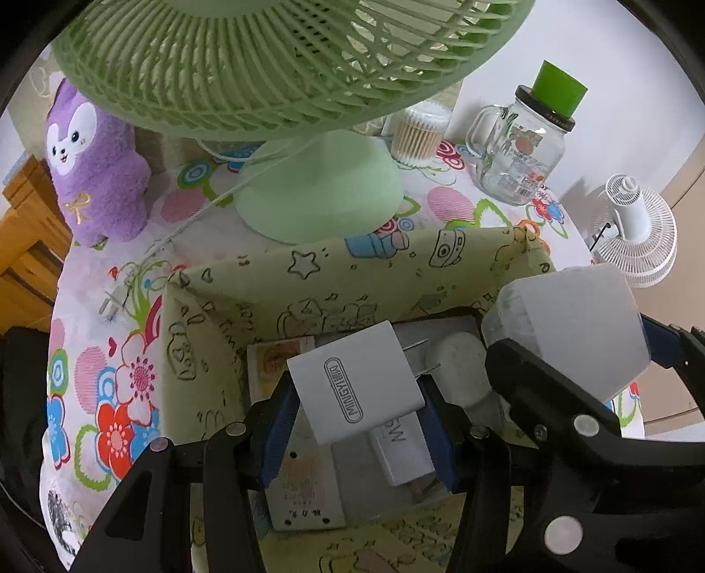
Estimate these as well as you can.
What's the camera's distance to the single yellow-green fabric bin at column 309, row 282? 0.117 m
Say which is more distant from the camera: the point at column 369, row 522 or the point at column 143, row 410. The point at column 143, row 410
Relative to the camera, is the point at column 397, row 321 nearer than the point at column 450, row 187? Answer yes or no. Yes
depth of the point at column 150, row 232 0.218 m
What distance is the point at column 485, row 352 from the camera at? 0.173 m
